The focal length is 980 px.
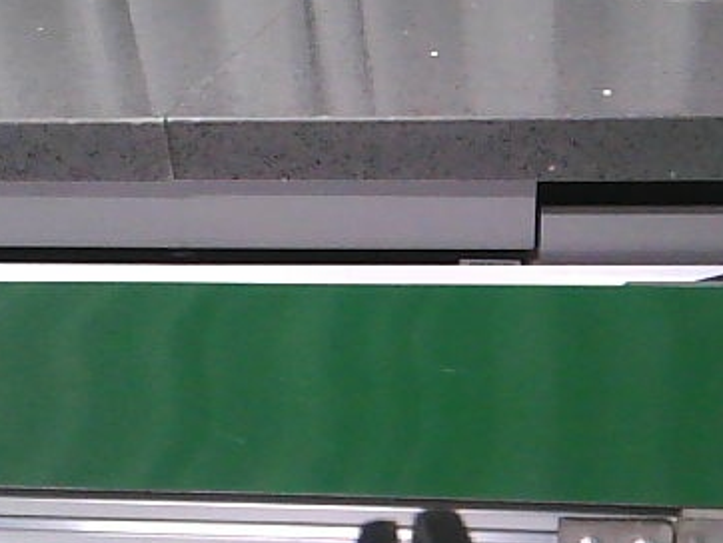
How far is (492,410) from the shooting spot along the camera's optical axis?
33.8 centimetres

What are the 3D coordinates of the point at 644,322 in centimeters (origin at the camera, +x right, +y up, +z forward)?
(11.2, -2.0, 38.7)

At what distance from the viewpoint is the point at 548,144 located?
0.563m

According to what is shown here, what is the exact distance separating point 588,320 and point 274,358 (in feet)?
0.413

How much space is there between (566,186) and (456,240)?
0.075 meters

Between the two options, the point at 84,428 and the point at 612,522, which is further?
the point at 84,428

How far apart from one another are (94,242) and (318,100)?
0.173m

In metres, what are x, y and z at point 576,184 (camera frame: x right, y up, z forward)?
(0.130, 0.053, 0.595)

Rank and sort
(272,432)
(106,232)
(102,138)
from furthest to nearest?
(106,232)
(102,138)
(272,432)

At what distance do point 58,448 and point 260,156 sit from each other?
0.944 ft

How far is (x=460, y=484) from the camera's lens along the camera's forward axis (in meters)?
0.301

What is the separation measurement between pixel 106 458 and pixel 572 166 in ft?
1.113

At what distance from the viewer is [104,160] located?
602mm

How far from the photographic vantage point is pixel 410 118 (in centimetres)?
57.0

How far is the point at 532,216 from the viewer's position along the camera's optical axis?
0.599m

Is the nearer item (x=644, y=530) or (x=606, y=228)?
(x=644, y=530)

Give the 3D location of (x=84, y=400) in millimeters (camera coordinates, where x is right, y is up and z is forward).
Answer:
(-100, -47, 358)

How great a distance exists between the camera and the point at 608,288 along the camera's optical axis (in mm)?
415

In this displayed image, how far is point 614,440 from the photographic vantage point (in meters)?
0.317

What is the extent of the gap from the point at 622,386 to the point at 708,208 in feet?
0.910

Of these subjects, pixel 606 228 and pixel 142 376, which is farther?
pixel 606 228

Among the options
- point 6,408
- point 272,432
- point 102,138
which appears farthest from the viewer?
point 102,138

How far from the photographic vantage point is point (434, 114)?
572 mm
